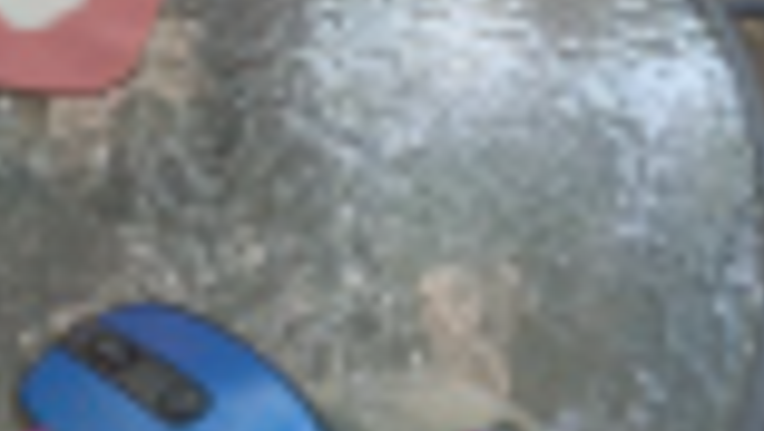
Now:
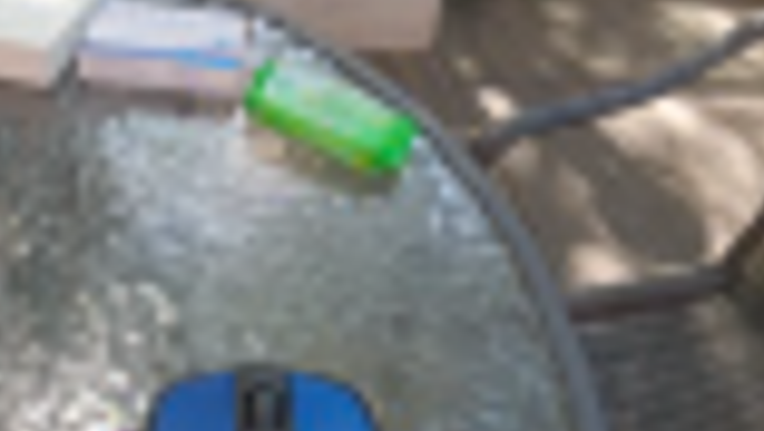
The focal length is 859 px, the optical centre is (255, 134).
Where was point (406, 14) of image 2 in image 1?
out of view
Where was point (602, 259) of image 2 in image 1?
out of view
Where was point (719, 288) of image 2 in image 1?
out of view
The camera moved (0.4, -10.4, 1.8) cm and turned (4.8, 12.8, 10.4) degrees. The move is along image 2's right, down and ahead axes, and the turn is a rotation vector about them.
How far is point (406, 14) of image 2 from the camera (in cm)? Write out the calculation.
Match in image 1: out of view, so can't triangulate
Depth ~ 194.4 cm
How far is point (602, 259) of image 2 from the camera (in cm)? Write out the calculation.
Match in image 1: out of view, so can't triangulate
Depth ~ 151.1 cm
